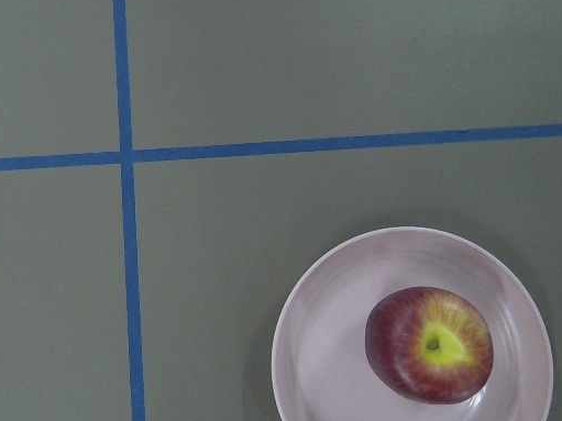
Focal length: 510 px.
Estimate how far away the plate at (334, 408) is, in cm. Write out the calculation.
True span ≈ 20.1 cm
Edge pixels: (272, 361), (551, 361)
Span in pixels = 551 - 272 = 279 px
Distance = focal length × true span / span in pixels = 510 × 20.1 / 279 = 36.7 cm
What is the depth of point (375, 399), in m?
0.38
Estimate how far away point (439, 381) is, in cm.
31.3
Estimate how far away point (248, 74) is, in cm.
41.4
